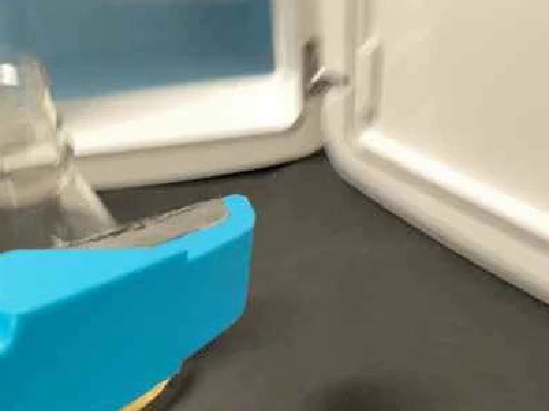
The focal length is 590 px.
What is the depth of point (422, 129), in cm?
29.4
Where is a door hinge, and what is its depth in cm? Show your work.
Position in the image: (318, 79)
Endpoints: (308, 40), (328, 88)
Apparent span = √((328 − 308)² + (88 − 40)²) = 52 px
True span ≈ 3.1 cm
Depth = focal length × true span ÷ apparent span = 590 × 3.1 ÷ 52 = 35.2 cm
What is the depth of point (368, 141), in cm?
32.8
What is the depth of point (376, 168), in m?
0.331
